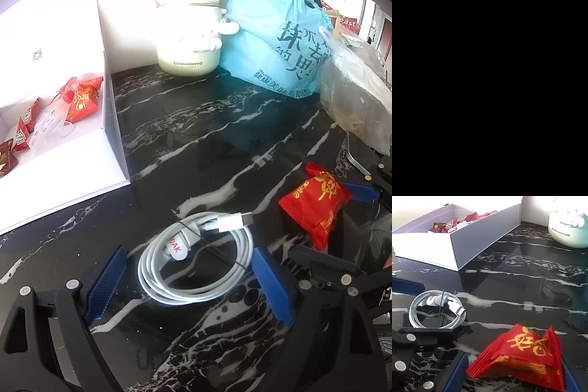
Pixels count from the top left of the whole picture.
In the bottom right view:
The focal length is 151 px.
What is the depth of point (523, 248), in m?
0.25
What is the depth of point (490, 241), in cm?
24.7
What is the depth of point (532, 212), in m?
0.30
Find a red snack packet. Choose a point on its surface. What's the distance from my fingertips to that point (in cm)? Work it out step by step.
Where the fingertips would meet: at (512, 355), depth ≈ 12.9 cm
Red snack packet: at (522, 355), depth ≈ 9.2 cm
Ahead = object depth - fingertip depth = 9.2 - 12.9 = -3.7 cm
Right of the fingertips ≈ 0.6 cm
Down from the fingertips ≈ -1.0 cm
Total distance = √(ahead² + right² + down²) = √((-3.7)² + 0.6² + (-1.0)²) = 3.9 cm
